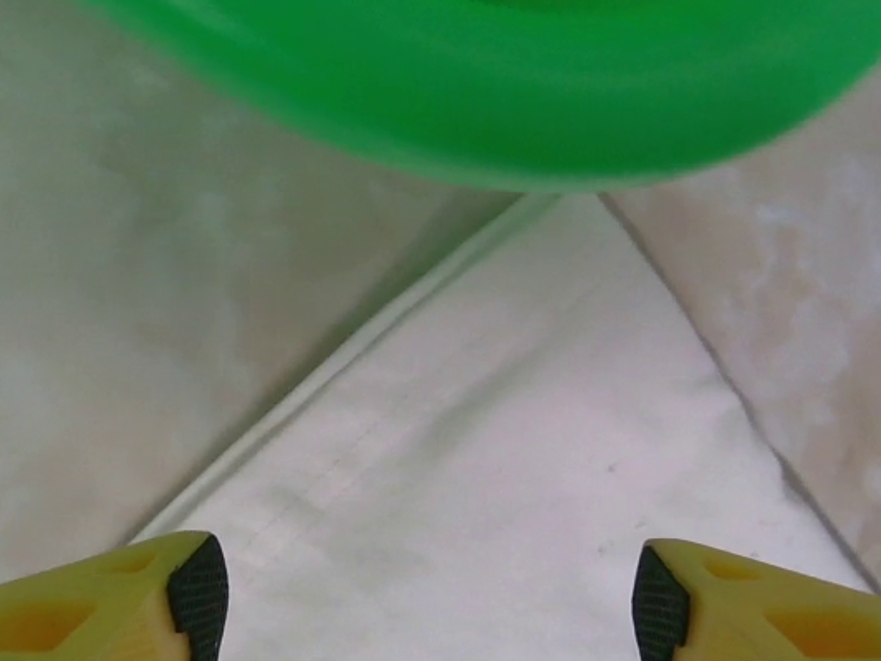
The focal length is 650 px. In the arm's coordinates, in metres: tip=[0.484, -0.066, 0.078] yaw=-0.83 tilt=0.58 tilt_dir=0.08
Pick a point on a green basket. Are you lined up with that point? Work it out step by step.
Green basket: pixel (519, 58)
Where the gripper would land: (331, 477)
Error right in the image ≈ -0.005 m (measured in the arm's xy plane; from this camera angle, the point appears right of the landing spot)
Error up in the image ≈ 0.059 m
Image right, in the arm's axes = (cos(yaw), sin(yaw)) = (cos(-0.83), sin(-0.83)) = (0.675, -0.738)
Image up, in the arm's axes = (-sin(yaw), cos(yaw)) = (0.738, 0.675)
Move = error right · image right + error up · image up = -0.005 · (0.675, -0.738) + 0.059 · (0.738, 0.675) = (0.040, 0.044) m
Goal = tip + move = (0.484, -0.066) + (0.040, 0.044) = (0.524, -0.022) m
Length of the move = √(0.040² + 0.044²) = 0.059 m
Lined up (within 0.02 m)? 0.059 ≥ 0.02, so no
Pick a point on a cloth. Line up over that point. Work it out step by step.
Cloth: pixel (433, 524)
Where the gripper would land: (331, 477)
Error right in the image ≈ 0.026 m
Error up in the image ≈ -0.013 m
Image right, in the arm's axes = (cos(yaw), sin(yaw)) = (cos(-0.83), sin(-0.83)) = (0.675, -0.738)
Image up, in the arm's axes = (-sin(yaw), cos(yaw)) = (0.738, 0.675)
Move = error right · image right + error up · image up = 0.026 · (0.675, -0.738) + (-0.013) · (0.738, 0.675) = (0.008, -0.028) m
Goal = tip + move = (0.484, -0.066) + (0.008, -0.028) = (0.492, -0.094) m
Length of the move = √(0.008² + (-0.028)²) = 0.029 m
Already lined up (within 0.02 m)? 0.029 ≥ 0.02, so no
